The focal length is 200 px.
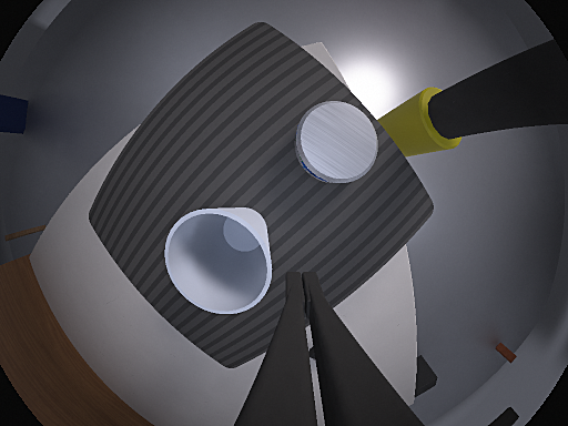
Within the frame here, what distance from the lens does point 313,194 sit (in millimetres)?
221

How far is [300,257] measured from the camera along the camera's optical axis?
0.231m

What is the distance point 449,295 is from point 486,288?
0.533 m

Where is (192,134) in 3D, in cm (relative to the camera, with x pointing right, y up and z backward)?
(-11.0, 9.4, -21.0)

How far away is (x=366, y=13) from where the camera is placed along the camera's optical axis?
667 mm

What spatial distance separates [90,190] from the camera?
219mm

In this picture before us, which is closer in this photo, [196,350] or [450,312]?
[196,350]

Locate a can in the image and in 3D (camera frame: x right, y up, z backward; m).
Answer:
(335, 142), at (0.049, 0.067, -0.178)

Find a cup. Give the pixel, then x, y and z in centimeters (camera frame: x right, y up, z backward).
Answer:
[220,259], at (-6.4, -4.6, -19.1)

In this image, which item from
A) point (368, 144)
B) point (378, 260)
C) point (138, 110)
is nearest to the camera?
point (368, 144)

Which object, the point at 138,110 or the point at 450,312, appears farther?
the point at 450,312

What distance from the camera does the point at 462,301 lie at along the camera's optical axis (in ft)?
3.022

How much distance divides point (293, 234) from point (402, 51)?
120.7 cm

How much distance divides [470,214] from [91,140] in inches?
92.82

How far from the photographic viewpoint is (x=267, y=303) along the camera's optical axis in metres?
0.240

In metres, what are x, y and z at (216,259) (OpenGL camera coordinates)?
(-0.066, -0.046, -0.187)

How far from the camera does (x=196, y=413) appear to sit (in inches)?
11.83

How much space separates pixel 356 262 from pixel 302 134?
16.3cm

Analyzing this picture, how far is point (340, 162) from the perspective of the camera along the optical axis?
18.1 centimetres
